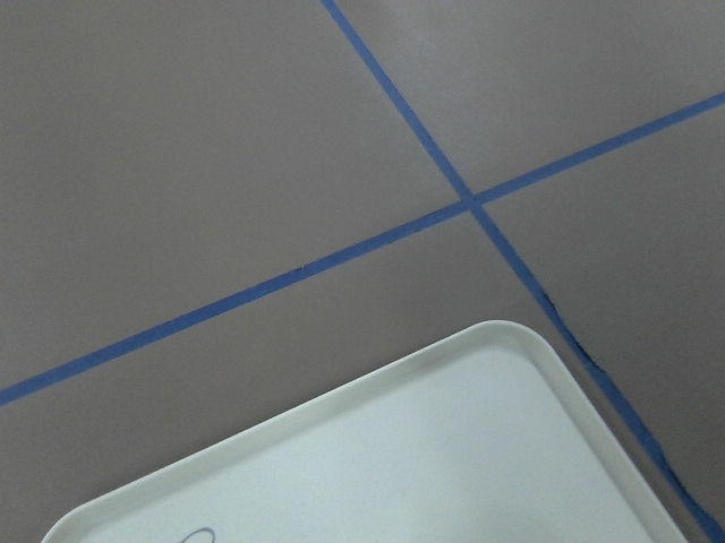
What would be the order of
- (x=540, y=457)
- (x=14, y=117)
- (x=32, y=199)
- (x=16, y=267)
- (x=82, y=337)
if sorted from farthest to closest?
(x=14, y=117), (x=32, y=199), (x=16, y=267), (x=82, y=337), (x=540, y=457)

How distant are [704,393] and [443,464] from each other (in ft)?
0.541

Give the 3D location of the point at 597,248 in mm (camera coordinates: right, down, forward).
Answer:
(161, -18, 362)

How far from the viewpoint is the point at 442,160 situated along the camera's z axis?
39.8 cm

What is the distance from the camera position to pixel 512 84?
435 millimetres

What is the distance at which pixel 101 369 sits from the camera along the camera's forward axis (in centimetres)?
32.0

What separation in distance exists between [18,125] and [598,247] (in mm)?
447

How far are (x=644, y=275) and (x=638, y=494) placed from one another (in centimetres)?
14.3

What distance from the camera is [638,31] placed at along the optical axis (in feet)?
1.530

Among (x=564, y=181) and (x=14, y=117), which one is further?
(x=14, y=117)

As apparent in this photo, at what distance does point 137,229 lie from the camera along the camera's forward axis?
1.207 feet

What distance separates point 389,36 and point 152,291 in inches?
11.66

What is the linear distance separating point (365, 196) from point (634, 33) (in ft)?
0.979

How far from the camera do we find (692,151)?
0.402 m

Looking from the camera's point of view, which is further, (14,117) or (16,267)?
(14,117)

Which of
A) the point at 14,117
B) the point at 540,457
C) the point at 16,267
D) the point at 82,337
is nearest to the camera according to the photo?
the point at 540,457

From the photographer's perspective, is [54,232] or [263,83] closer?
[54,232]

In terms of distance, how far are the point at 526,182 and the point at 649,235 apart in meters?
0.092

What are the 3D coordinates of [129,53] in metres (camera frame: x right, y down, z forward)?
(-0.200, -0.190, 0.451)

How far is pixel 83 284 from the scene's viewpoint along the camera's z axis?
34.7 cm

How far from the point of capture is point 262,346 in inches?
12.90

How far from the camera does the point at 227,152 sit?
400 millimetres

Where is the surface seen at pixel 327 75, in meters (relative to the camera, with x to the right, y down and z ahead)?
(-0.029, -0.166, 0.439)
